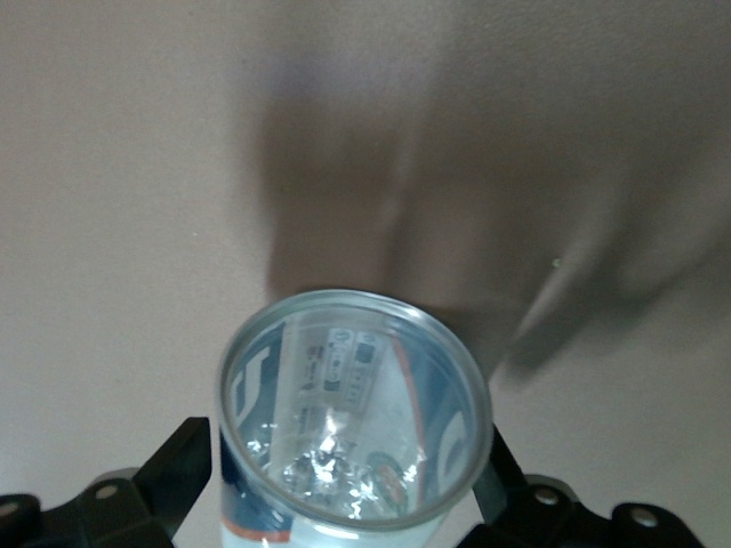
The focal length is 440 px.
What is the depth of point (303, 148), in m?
0.123
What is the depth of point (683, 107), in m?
0.096
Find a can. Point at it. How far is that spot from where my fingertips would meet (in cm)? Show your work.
Where the fingertips would meet: at (341, 446), depth ≈ 16.4 cm
Can: at (354, 400), depth ≈ 15.4 cm
Ahead = object depth - fingertip depth = 15.4 - 16.4 = -1.0 cm
Right of the fingertips ≈ 0.5 cm
Down from the fingertips ≈ -2.0 cm
Total distance = √(ahead² + right² + down²) = √((-1.0)² + 0.5² + (-2.0)²) = 2.3 cm
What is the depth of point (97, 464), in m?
0.277
